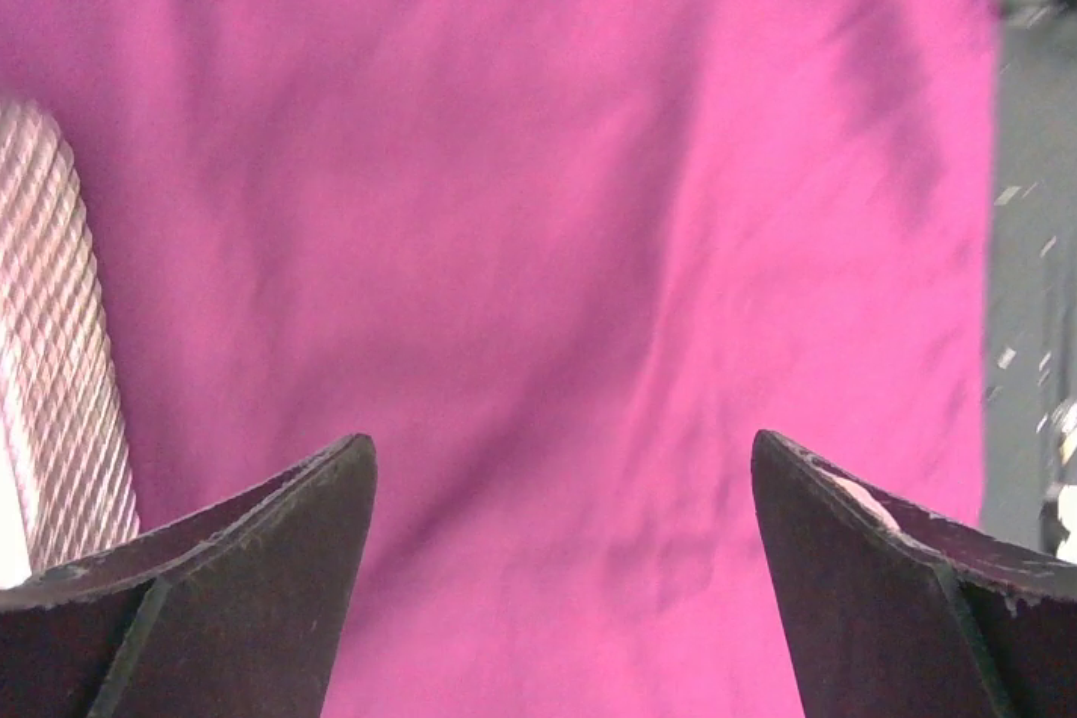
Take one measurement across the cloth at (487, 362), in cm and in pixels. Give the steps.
True size ~ 33.7 cm
Edge pixels: (117, 362), (979, 362)
Size in pixels = 979 - 117 = 862 px
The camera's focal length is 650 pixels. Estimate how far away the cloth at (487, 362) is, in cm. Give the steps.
Depth = focal length * true size / size in pixels = 650 * 33.7 / 862 = 25.4 cm
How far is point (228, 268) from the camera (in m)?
0.247
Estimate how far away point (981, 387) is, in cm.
25.4
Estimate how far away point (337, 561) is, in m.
0.123
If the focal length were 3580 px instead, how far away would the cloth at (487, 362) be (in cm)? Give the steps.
Depth = focal length * true size / size in pixels = 3580 * 33.7 / 862 = 140.0 cm
